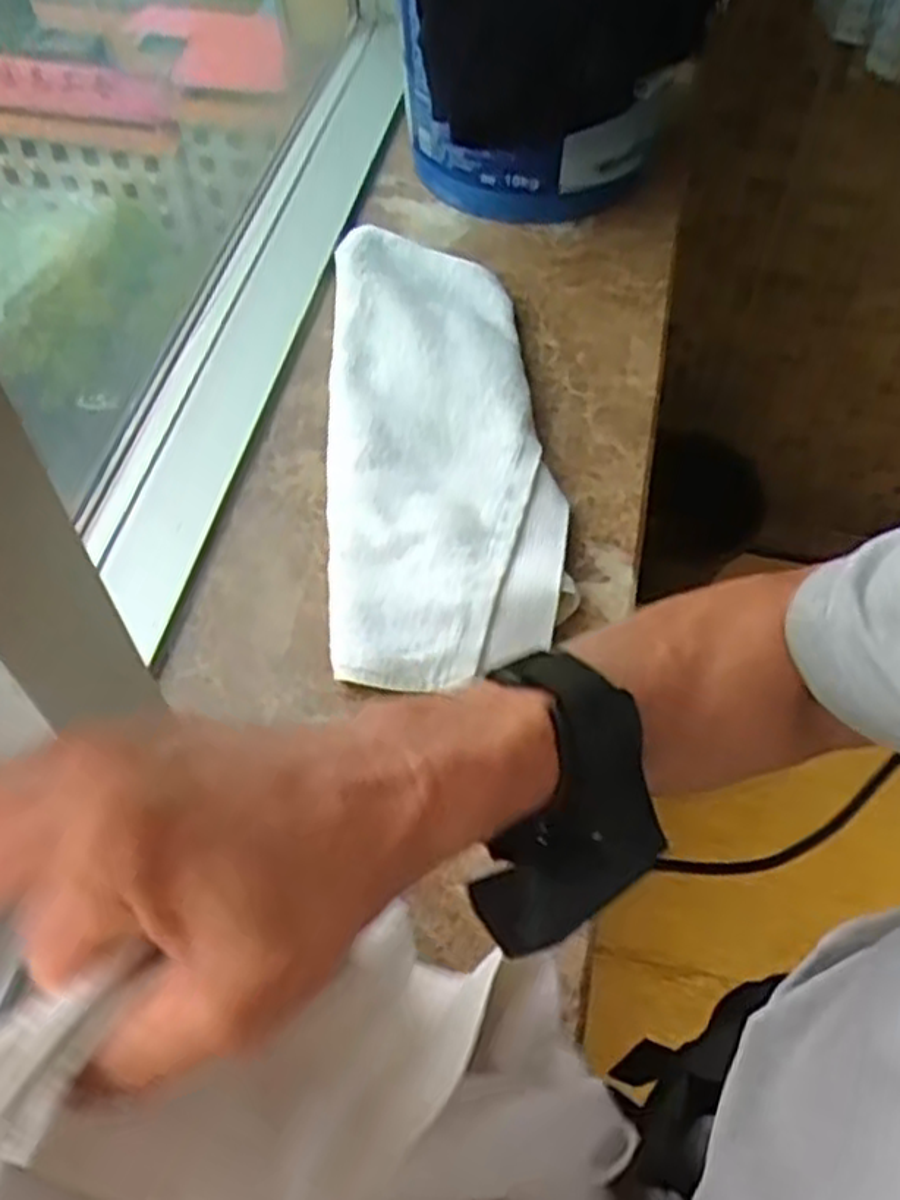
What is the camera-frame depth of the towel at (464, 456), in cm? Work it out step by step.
Edge pixels: (429, 247), (438, 692)
Physical size across the line of sight ≈ 30.3 cm
Apparent size = √((438 - 429)² + (692 - 247)²) = 445 px
Focal length ≈ 950 px
Depth = focal length · physical size / apparent size = 950 · 30.3 / 445 = 64.7 cm
